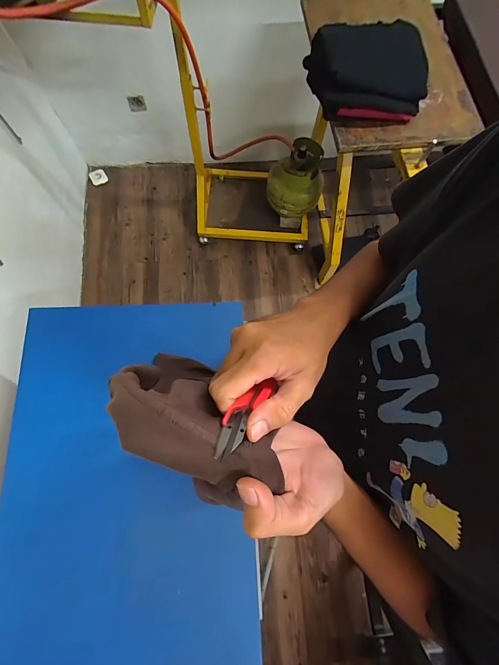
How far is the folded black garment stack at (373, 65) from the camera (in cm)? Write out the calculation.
Opposite edges: (303, 66), (428, 66)
Actual size ≈ 32.8 cm
Apparent size = 428 - 303 = 125 px
Focal length ≈ 320 px
Distance from the camera = focal length * actual size / apparent size = 320 * 32.8 / 125 = 84.0 cm
